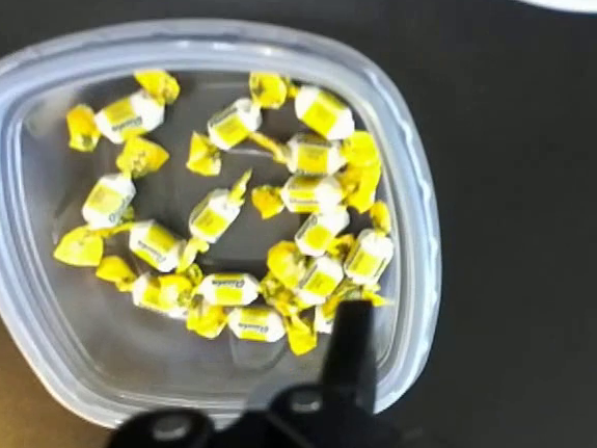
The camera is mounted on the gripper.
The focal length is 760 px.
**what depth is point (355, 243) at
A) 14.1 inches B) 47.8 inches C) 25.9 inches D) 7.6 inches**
A) 14.1 inches

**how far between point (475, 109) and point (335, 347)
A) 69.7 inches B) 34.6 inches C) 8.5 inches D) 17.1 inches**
C) 8.5 inches

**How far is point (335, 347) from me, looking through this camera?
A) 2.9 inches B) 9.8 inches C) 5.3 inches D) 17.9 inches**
C) 5.3 inches

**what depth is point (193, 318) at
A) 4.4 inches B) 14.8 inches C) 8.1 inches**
B) 14.8 inches

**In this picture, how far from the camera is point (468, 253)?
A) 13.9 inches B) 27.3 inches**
A) 13.9 inches

